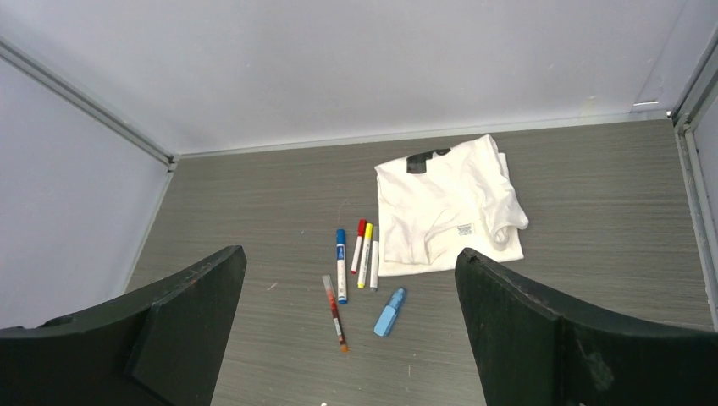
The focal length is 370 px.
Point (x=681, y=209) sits 522 mm from the camera.
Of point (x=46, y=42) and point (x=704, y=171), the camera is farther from point (x=46, y=42).
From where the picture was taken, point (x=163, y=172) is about 1082 mm away.
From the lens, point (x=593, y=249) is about 543 mm away.
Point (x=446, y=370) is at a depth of 548 mm.
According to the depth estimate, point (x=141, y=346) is 78 mm from the camera.
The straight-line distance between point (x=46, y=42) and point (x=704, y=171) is 1168 mm.
